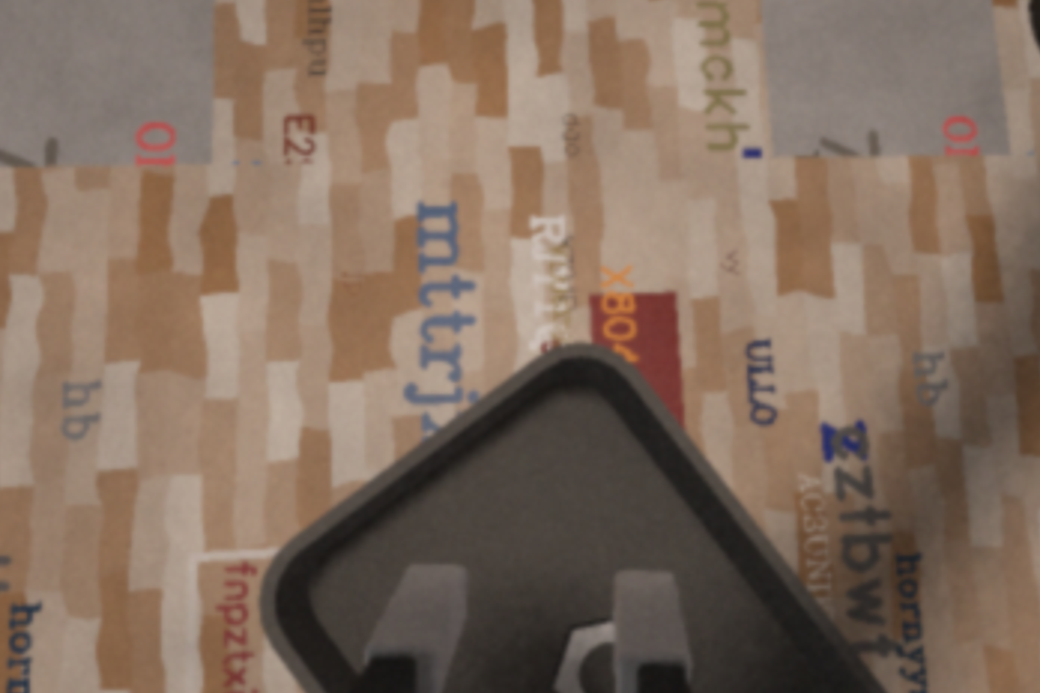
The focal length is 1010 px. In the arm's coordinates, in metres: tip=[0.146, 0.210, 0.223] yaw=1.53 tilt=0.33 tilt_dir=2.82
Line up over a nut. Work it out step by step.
Nut: pixel (566, 676)
Going straight down, the gripper lands at: (508, 548)
Error right in the image ≈ 0.024 m
Error up in the image ≈ -0.047 m
Image right, in the arm's axes = (cos(yaw), sin(yaw)) = (cos(1.53), sin(1.53)) = (0.041, 0.999)
Image up, in the arm's axes = (-sin(yaw), cos(yaw)) = (-0.999, 0.041)
Move = error right × image right + error up × image up = 0.024 × (0.041, 0.999) + (-0.047) × (-0.999, 0.041) = (0.048, 0.022) m
Target = tip + move = (0.146, 0.210) + (0.048, 0.022) = (0.194, 0.232) m
Length of the move = √(0.048² + 0.022²) = 0.053 m
Already lined up (within 0.02 m)? 0.053 ≥ 0.02, so no
